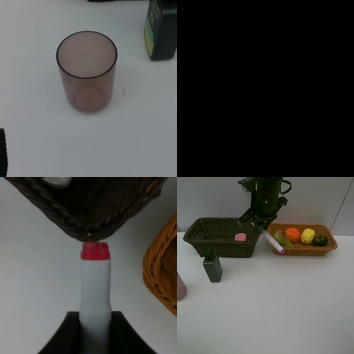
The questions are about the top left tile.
Q: Should the TCP slide left or right to align with the bottle near 166,25? Reply in plain English.
A: It's right for the bottle near 166,25.
Q: Is the gap between the fingertips and the mauve cup near 87,71 smaller than 20 inches?
A: yes
